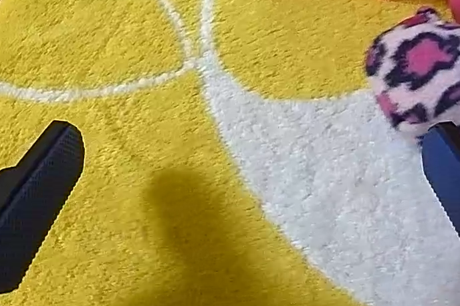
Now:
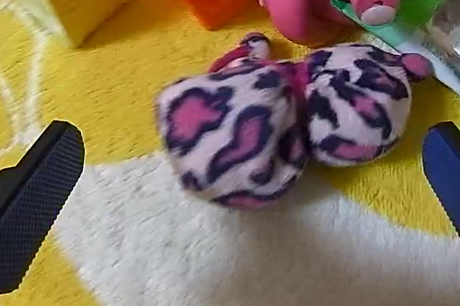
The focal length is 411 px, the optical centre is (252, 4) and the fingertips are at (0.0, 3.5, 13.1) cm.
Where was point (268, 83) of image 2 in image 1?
out of view
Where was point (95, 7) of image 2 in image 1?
out of view
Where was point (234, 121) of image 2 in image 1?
out of view
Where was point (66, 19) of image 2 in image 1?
out of view
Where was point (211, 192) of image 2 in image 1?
[432, 124]
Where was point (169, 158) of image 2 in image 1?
[381, 95]
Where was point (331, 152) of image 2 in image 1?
out of view
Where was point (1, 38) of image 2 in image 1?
out of view
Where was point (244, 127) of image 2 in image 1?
out of view
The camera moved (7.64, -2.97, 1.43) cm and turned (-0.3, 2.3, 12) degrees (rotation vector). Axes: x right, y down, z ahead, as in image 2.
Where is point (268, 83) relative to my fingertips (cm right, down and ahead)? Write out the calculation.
Same point in image 1: out of view, so can't triangulate
Depth ~ 12.6 cm
Right of the camera = (x - centre x) * depth / focal length = (268 - 252) * 12.6 / 411 = 0.5 cm
Down from the camera = (y - centre y) * depth / focal length = (83 - 4) * 12.6 / 411 = 2.4 cm
Offset = (right, down, depth) - fingertips = (0.5, 2.4, 12.6) - (0.0, 3.5, 13.1) = (0.5, -1.1, -0.5) cm
Between the fingers? maybe
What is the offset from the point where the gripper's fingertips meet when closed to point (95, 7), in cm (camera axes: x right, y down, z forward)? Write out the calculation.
Same point in image 1: out of view, so can't triangulate
Depth ~ 18.4 cm
Right of the camera ~ -7.4 cm
Down from the camera ~ 0.1 cm
Offset = (right, down, depth) - fingertips = (-7.4, 0.1, 18.4) - (0.0, 3.5, 13.1) = (-7.4, -3.4, 5.3) cm
Between the fingers? no
